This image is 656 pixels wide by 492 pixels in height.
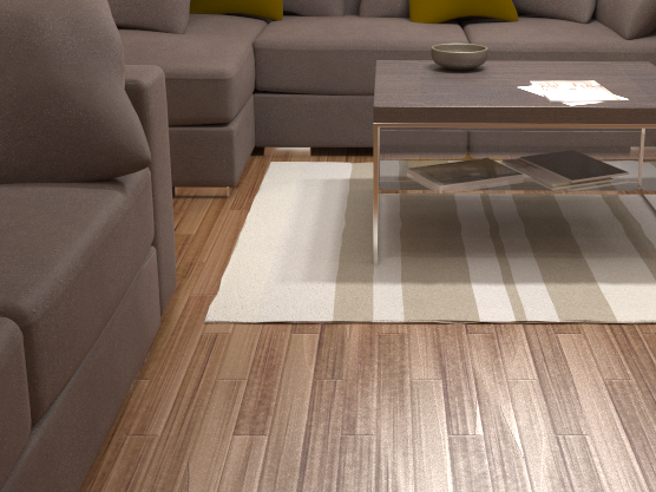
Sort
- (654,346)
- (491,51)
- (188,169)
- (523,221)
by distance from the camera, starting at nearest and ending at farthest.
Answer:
(654,346) → (523,221) → (188,169) → (491,51)

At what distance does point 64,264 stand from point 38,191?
0.44 metres

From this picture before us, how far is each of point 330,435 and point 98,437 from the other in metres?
0.54

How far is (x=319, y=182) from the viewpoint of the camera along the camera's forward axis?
14.8 feet

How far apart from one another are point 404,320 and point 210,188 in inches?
57.8

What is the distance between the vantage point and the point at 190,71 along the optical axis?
415 cm

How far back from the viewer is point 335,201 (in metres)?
4.25

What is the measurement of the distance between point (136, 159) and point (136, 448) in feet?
2.27

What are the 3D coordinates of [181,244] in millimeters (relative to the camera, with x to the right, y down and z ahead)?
(-525, -7, 3818)

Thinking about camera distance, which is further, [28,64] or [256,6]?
[256,6]

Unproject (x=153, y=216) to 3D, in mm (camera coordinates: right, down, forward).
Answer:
(-480, -84, 2944)

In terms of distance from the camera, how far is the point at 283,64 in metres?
4.75

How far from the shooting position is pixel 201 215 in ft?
13.5

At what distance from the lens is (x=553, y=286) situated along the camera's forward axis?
3362 mm

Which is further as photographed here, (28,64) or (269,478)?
(28,64)

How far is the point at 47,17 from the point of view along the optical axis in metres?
2.70

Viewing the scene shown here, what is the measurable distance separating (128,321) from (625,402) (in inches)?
49.9

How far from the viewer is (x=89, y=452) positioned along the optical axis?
2.32 metres

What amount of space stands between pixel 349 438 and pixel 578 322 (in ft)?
3.05

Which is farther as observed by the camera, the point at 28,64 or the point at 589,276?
the point at 589,276

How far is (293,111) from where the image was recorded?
15.8 feet

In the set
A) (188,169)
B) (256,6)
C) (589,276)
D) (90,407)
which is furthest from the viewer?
(256,6)

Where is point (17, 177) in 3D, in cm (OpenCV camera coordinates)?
(-74, -17, 256)
